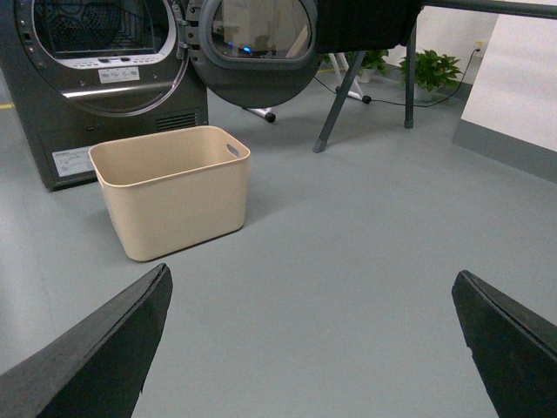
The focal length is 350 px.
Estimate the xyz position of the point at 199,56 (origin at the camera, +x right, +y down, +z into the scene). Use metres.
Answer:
(-0.255, -0.515, 1.127)

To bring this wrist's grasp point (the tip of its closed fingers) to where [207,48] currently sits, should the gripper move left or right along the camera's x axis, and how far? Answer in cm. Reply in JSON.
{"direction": "left", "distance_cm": 23.8}

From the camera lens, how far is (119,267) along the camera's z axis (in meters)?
0.859

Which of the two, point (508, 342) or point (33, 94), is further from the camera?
point (33, 94)

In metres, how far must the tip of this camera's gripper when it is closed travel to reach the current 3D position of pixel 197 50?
1.188

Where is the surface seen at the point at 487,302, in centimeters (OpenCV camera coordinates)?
(5.2, 2.2, 8.5)

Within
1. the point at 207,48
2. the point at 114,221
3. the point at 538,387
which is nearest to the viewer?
the point at 538,387

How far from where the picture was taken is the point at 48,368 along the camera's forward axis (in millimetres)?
61

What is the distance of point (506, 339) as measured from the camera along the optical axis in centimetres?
8.0

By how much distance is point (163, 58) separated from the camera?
3.668 feet

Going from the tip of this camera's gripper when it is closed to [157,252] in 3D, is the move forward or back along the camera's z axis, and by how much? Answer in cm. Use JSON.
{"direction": "forward", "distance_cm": 78.2}

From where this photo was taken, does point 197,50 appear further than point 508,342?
Yes

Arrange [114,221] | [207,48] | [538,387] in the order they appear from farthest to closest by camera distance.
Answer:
[207,48] → [114,221] → [538,387]

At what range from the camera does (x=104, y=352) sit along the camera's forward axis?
0.224ft

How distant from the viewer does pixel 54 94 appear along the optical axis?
3.299 feet

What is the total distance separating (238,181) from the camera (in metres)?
0.912

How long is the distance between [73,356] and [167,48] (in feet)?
4.105

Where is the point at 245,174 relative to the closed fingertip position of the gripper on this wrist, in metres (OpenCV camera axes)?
(-0.096, -0.124, 0.822)

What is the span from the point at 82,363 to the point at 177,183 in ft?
2.588

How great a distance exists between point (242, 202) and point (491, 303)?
0.897 metres

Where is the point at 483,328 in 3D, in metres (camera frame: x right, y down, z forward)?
(0.051, 0.029, 0.086)

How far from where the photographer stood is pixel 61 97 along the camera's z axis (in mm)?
1018

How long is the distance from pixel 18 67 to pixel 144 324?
3.846ft

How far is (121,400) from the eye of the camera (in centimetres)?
7.7

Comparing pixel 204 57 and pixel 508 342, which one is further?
pixel 204 57

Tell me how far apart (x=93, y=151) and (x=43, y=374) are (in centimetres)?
99.0
